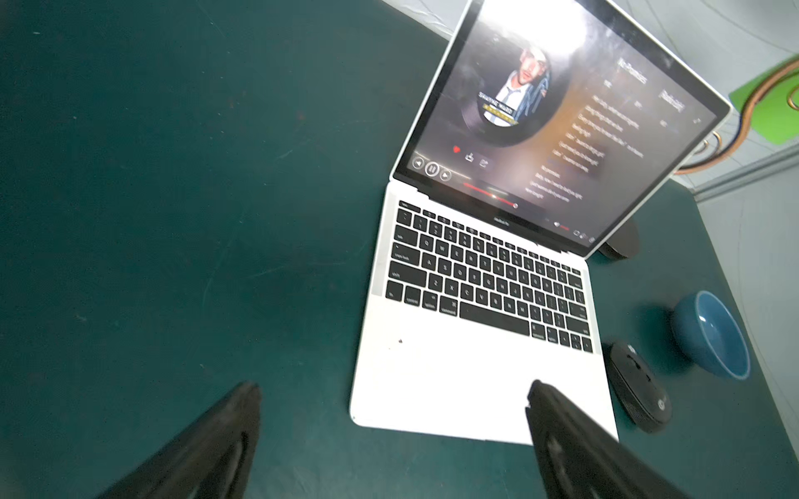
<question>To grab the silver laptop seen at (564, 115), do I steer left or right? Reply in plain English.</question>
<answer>For alignment with the silver laptop seen at (564, 115), the direction of travel is right.</answer>
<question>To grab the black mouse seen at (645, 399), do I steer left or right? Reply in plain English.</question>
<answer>For alignment with the black mouse seen at (645, 399), the direction of travel is right.</answer>
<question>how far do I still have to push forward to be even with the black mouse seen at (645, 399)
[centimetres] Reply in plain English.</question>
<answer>Along where the gripper points, the separation between its tips and the black mouse seen at (645, 399) is 14.7 centimetres.</answer>
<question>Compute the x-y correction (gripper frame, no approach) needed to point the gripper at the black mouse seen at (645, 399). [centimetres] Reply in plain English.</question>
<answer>To center the black mouse seen at (645, 399) on the tool axis, the gripper moves 28.7 centimetres right and 20.8 centimetres down.</answer>
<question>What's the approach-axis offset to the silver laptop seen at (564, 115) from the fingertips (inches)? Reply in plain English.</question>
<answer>Projected onto the approach axis, the distance from the fingertips to the silver laptop seen at (564, 115) comes to 8.4 inches.</answer>
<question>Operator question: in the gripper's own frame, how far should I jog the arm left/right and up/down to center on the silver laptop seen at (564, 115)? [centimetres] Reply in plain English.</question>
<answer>To center the silver laptop seen at (564, 115) on the tool axis, the gripper moves 15.4 centimetres right and 7.0 centimetres up.</answer>
